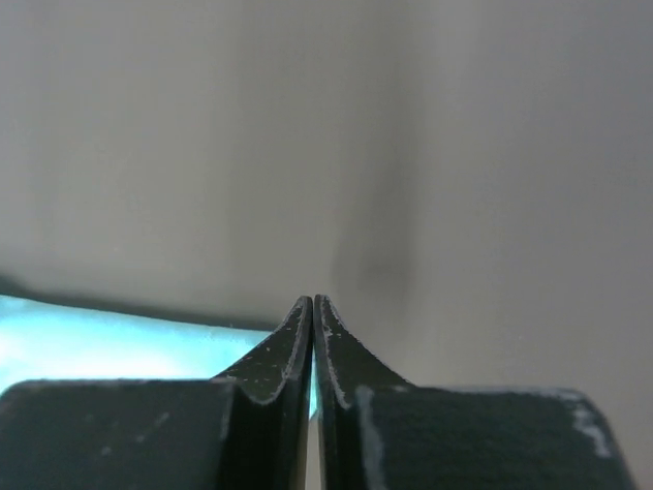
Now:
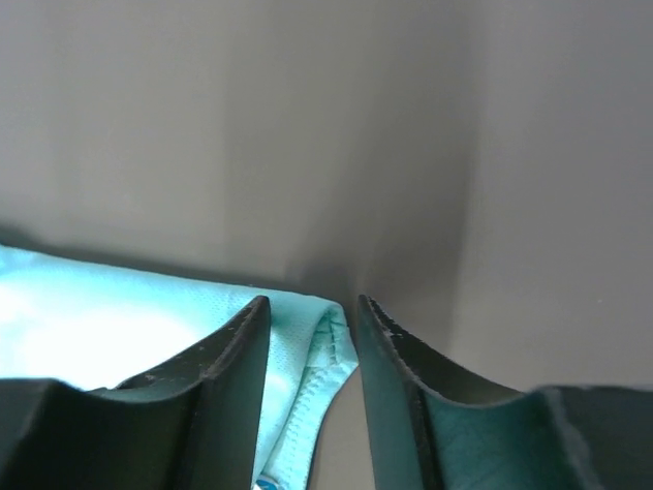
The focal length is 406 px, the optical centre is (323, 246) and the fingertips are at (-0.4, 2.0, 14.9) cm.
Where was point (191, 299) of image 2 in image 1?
[178, 339]
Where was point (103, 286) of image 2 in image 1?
[93, 330]
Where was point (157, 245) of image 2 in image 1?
[144, 290]
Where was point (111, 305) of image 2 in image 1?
[99, 347]
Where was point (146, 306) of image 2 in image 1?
[134, 347]
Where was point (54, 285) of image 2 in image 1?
[43, 330]
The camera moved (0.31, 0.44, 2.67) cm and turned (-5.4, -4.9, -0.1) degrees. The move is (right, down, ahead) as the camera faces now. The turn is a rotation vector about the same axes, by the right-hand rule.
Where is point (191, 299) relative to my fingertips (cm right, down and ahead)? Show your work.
Match in image 1: (178, 339)
Lens distortion: small
Corrected for the turn = (178, 339) rotated by (5.4, 4.9, 0.1) degrees = (218, 297)
Parallax in x = 218 - 191 = 27 px
Pixels from centre = 218 - 323 = -105 px
Depth = (focal length * move right - pixels from centre * move ahead) / parallax = (406 * 0.31 - (-105) * 2.67) / 27 = (125.86 - (-280.35)) / 27 = 406.21 / 27 = 15.0 cm
Right of the camera = (x - centre x) * depth / focal length = (191 - 323) * 15.0 / 406 = -4.9 cm
Down from the camera = (y - centre y) * depth / focal length = (299 - 246) * 15.0 / 406 = 2.0 cm
From the fingertips = (right, down, depth) - fingertips = (-4.9, 2.0, 15.0) - (-0.4, 2.0, 14.9) = (-4.5, 0.0, 0.1) cm
Is that point where the fingertips would close? maybe
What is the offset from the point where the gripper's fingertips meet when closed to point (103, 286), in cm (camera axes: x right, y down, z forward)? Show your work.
Match in image 1: (93, 330)
Lens distortion: small
Corrected for the turn = (93, 330) rotated by (5.4, 4.9, 0.1) degrees = (140, 288)
Parallax in x = 140 - 103 = 37 px
Pixels from centre = 140 - 323 = -183 px
Depth = (focal length * move right - pixels from centre * move ahead) / parallax = (406 * 0.31 - (-183) * 2.67) / 37 = (125.86 - (-488.61)) / 37 = 614.47 / 37 = 16.6 cm
Right of the camera = (x - centre x) * depth / focal length = (103 - 323) * 16.6 / 406 = -9.0 cm
Down from the camera = (y - centre y) * depth / focal length = (286 - 246) * 16.6 / 406 = 1.6 cm
From the fingertips = (right, down, depth) - fingertips = (-9.0, 1.6, 16.6) - (-0.4, 2.0, 14.9) = (-8.6, -0.4, 1.7) cm
Is that point where the fingertips would close? no
